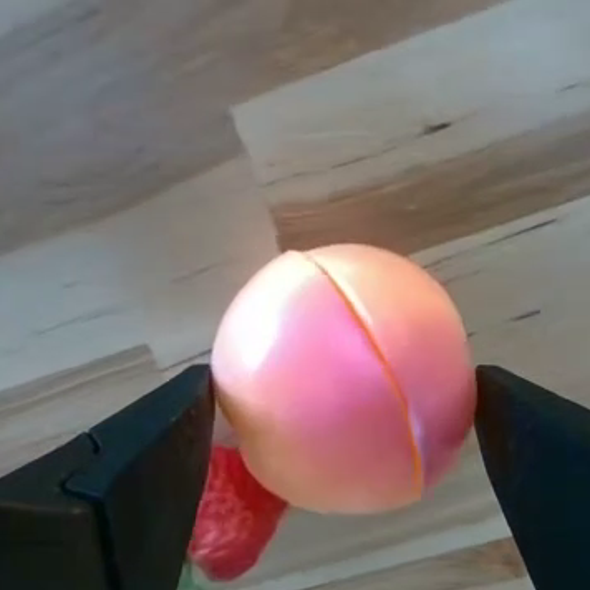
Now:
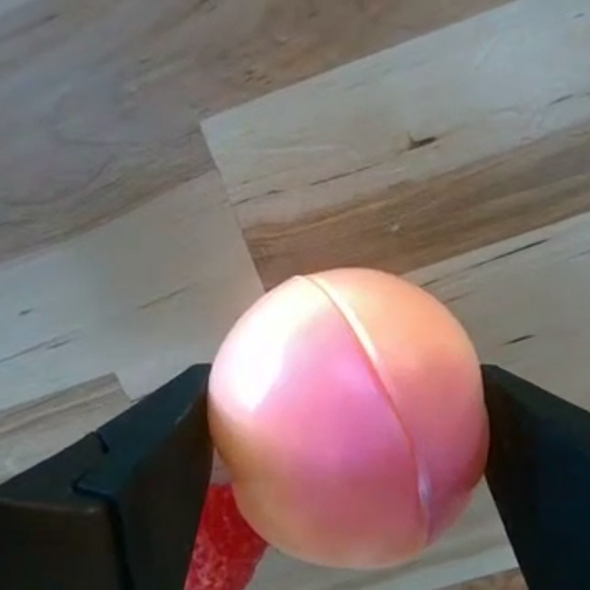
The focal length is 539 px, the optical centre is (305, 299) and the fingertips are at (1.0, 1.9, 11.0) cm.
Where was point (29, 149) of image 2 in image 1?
[72, 136]
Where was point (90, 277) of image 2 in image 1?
[127, 253]
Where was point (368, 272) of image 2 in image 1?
[364, 249]
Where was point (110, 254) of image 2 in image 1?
[146, 232]
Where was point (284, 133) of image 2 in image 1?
[308, 119]
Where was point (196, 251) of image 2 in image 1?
[226, 229]
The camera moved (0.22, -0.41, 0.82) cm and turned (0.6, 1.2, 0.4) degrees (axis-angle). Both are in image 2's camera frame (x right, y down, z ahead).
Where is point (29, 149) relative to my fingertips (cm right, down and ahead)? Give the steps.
Match in image 1: (72, 136)
Lens distortion: small
With the camera's turn undone = (72, 136) rotated by (-0.6, -1.2, -0.4) degrees = (58, 142)
Shift in x = 58 - 29 = 29 px
Pixels from centre = 58 - 305 = -247 px
Depth = (focal length * move right - pixels from centre * move ahead) / shift = (539 * 0.22 - (-247) * 0.82) / 29 = (118.58 - (-202.54)) / 29 = 321.12 / 29 = 11.1 cm
Right of the camera = (x - centre x) * depth / focal length = (29 - 305) * 11.1 / 539 = -5.7 cm
Down from the camera = (y - centre y) * depth / focal length = (149 - 299) * 11.1 / 539 = -3.1 cm
From the fingertips = (right, down, depth) - fingertips = (-5.7, -3.1, 11.1) - (1.0, 1.9, 11.0) = (-6.7, -5.0, 0.1) cm
Between the fingers? no
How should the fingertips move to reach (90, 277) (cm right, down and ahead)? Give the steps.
Match in image 1: (127, 253)
Lens distortion: small
With the camera's turn undone = (127, 253) rotated by (-0.6, -1.2, -0.4) degrees = (114, 260)
Shift in x = 114 - 90 = 24 px
Pixels from centre = 114 - 305 = -191 px
Depth = (focal length * move right - pixels from centre * move ahead) / shift = (539 * 0.22 - (-191) * 0.82) / 24 = (118.58 - (-156.62)) / 24 = 275.2 / 24 = 11.5 cm
Right of the camera = (x - centre x) * depth / focal length = (90 - 305) * 11.5 / 539 = -4.6 cm
Down from the camera = (y - centre y) * depth / focal length = (277 - 299) * 11.5 / 539 = -0.5 cm
From the fingertips = (right, down, depth) - fingertips = (-4.6, -0.5, 11.5) - (1.0, 1.9, 11.0) = (-5.6, -2.4, 0.5) cm
Between the fingers? no
